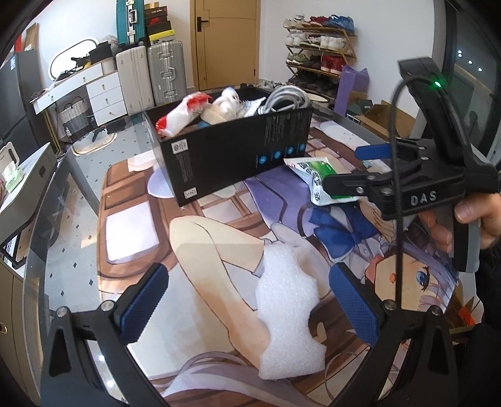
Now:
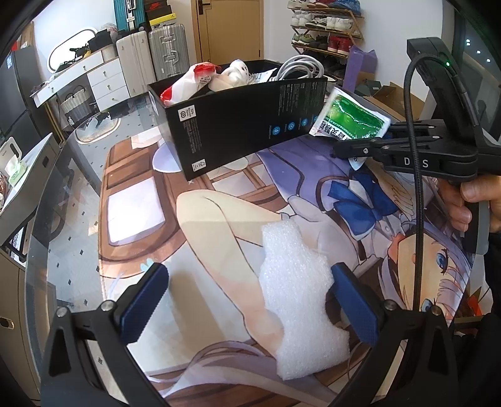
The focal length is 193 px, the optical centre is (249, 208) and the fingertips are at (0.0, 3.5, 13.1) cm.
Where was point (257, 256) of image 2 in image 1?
[242, 278]
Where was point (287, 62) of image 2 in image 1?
[275, 92]
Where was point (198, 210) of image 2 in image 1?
[189, 234]
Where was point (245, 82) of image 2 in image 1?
[235, 113]
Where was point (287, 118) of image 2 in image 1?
[273, 147]
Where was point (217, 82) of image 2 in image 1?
[208, 113]
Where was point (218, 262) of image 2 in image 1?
[206, 281]
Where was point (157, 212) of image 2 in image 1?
[152, 235]
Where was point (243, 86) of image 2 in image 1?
[232, 120]
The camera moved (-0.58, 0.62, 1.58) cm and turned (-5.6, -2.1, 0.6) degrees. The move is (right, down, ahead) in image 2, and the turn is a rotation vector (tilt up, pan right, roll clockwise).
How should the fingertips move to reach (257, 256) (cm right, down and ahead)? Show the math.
Same point in image 1: (242, 278)
Lens distortion: small
With the camera's turn undone = (242, 278) rotated by (5.6, 2.1, -0.6) degrees = (250, 257)
Shift in x = 250 - 257 = -7 px, too small to triangulate
Depth by eye: about 12.6 cm
Right of the camera = (x - centre x) * depth / focal length = (257 - 249) * 12.6 / 193 = 0.5 cm
Down from the camera = (y - centre y) * depth / focal length = (256 - 208) * 12.6 / 193 = 3.1 cm
From the fingertips = (right, down, depth) - fingertips = (0.5, 3.1, 12.6) - (0.0, 3.5, 13.1) = (0.5, -0.4, -0.5) cm
Between the fingers? yes
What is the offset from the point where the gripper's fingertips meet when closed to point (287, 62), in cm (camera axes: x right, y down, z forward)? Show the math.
Same point in image 1: (275, 92)
Lens distortion: too large to triangulate
Depth by eye: about 16.0 cm
Right of the camera: about 4.1 cm
Down from the camera: about -15.6 cm
From the fingertips = (right, down, depth) - fingertips = (4.1, -15.6, 16.0) - (0.0, 3.5, 13.1) = (4.1, -19.1, 2.9) cm
Between the fingers? no
